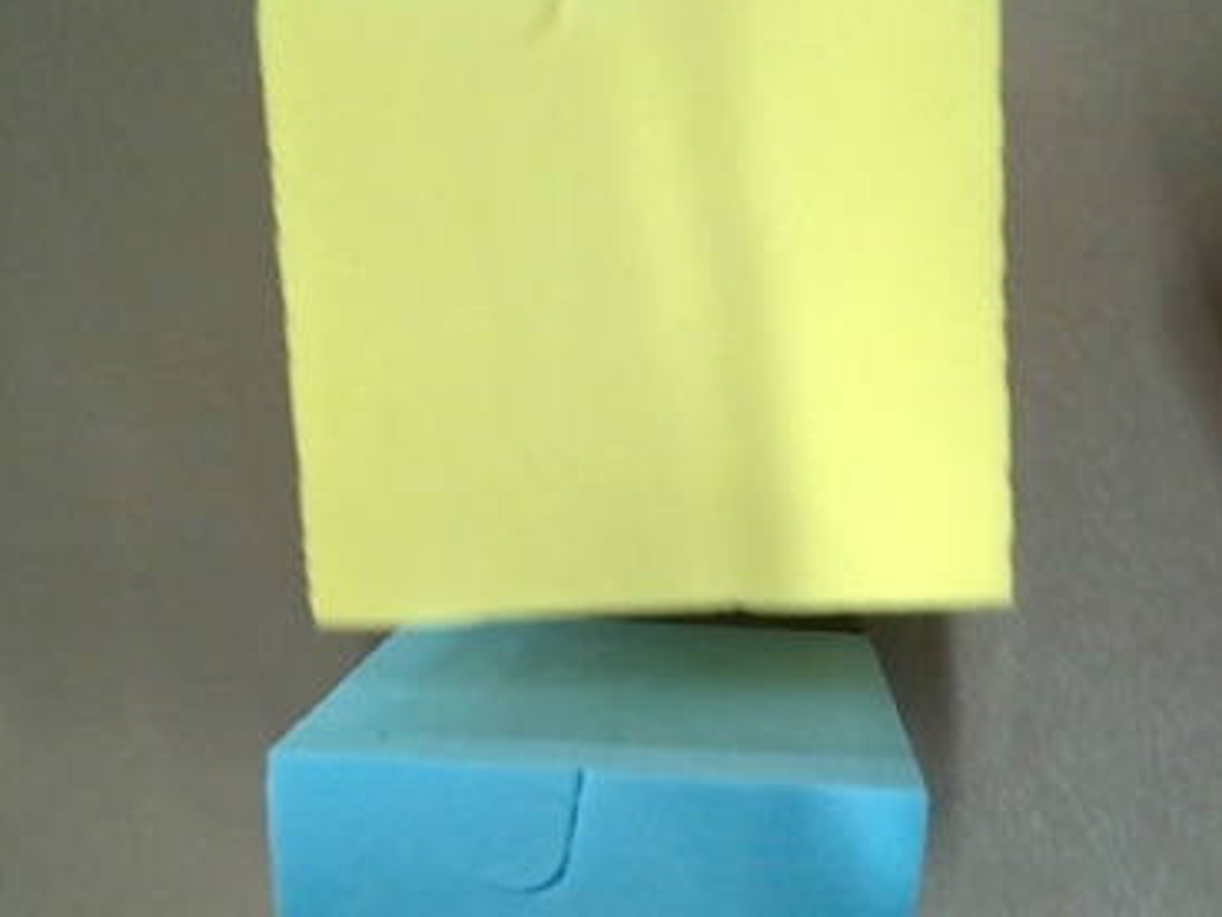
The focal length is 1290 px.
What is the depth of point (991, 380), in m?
0.106
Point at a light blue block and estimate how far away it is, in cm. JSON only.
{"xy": [599, 865], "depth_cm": 11.0}
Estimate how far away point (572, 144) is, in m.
0.105
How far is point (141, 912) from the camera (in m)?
0.183
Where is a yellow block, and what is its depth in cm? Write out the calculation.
Pixel: (635, 184)
Opposite edges: (284, 274), (1001, 238)
Apparent span = sqrt((1001 - 284)^2 + (274 - 238)^2) = 718 px
Actual span: about 5.9 cm
Depth = focal length * actual span / apparent span = 1290 * 5.9 / 718 = 10.6 cm
